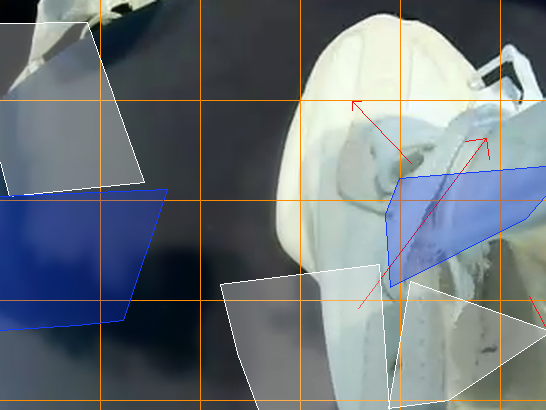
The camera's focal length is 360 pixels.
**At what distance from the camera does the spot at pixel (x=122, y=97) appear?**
327 millimetres.

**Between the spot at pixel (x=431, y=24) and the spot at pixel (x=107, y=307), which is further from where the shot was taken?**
The spot at pixel (x=107, y=307).

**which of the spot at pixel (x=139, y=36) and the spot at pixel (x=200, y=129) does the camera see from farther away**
The spot at pixel (x=139, y=36).

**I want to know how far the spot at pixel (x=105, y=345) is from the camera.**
302 millimetres.

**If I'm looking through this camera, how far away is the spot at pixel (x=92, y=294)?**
313 millimetres.

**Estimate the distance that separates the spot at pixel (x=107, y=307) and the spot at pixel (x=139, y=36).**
268 millimetres.

